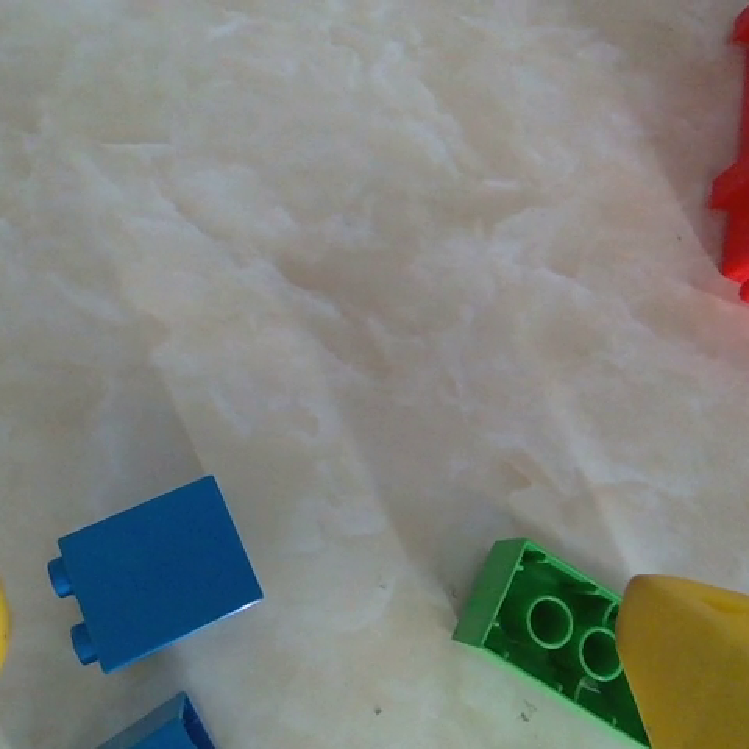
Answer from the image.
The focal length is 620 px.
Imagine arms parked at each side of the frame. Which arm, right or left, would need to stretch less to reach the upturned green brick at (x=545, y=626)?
right

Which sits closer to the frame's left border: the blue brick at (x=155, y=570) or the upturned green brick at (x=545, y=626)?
the blue brick

